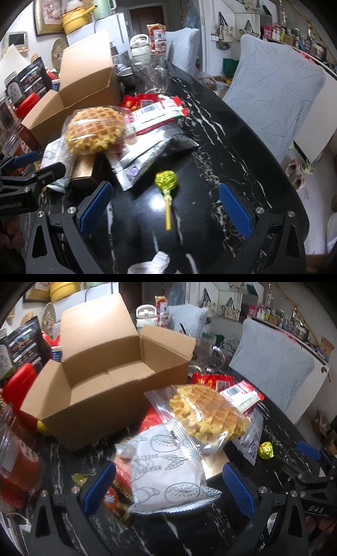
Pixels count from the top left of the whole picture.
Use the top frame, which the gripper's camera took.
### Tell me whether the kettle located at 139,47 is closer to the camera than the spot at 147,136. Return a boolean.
False

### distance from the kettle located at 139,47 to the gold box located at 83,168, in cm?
About 61 centimetres.

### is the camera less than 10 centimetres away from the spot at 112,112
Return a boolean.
False

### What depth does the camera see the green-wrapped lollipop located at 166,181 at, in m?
About 0.14 metres.

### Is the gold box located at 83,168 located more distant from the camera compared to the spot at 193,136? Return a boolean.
False

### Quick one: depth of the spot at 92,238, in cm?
About 12 centimetres.

